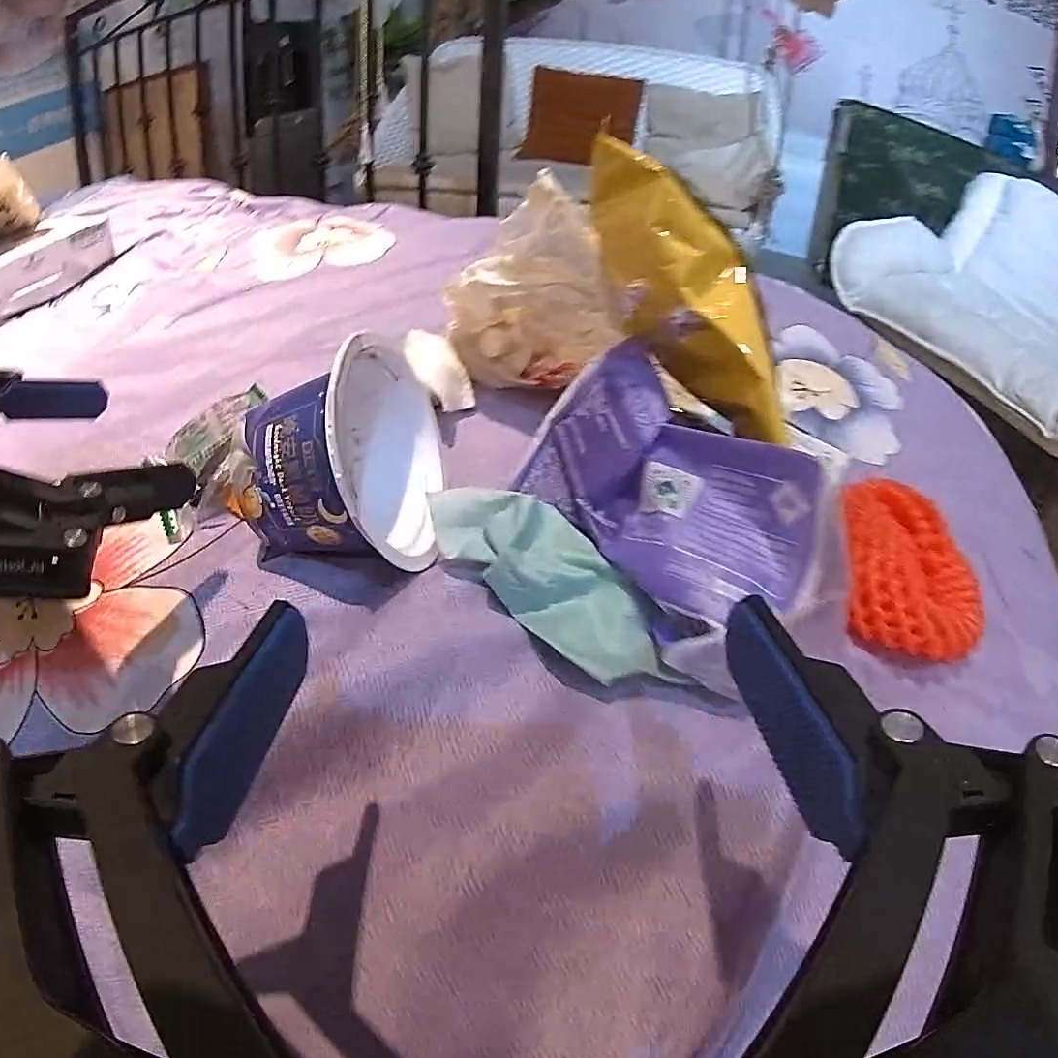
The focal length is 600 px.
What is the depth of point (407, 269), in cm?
47.3
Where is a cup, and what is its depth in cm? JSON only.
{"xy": [352, 464], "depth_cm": 19.5}
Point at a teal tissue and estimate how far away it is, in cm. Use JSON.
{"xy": [556, 580], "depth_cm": 19.3}
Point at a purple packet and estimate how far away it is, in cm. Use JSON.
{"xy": [701, 502], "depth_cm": 18.6}
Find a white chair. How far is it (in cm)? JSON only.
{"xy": [1011, 309], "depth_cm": 110.8}
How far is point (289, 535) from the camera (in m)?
0.20
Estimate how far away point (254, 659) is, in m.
0.09
